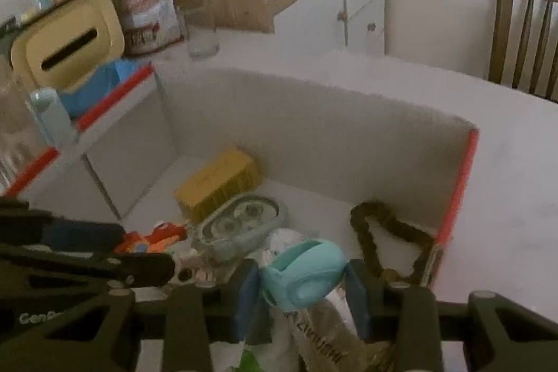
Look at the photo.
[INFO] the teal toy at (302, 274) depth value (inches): 5
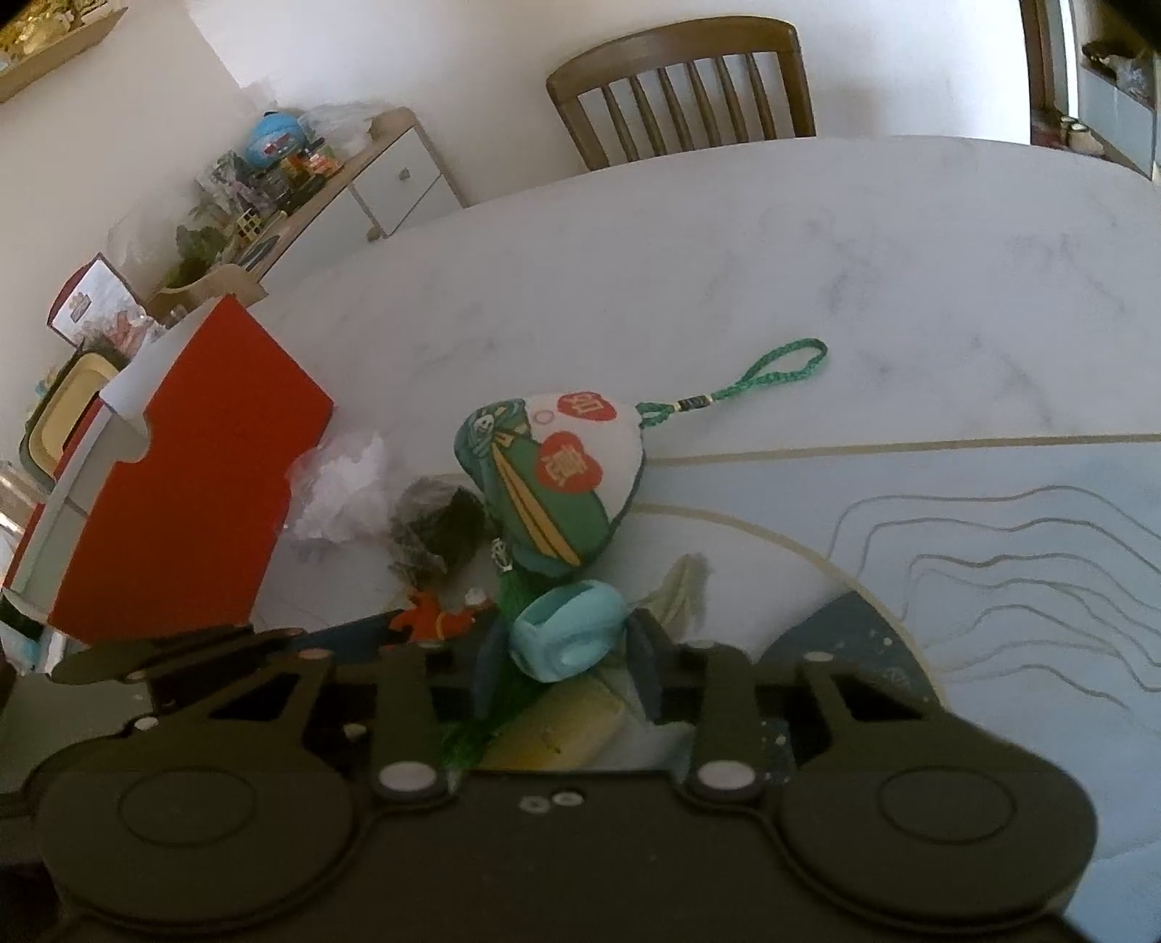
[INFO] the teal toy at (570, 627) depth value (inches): 5
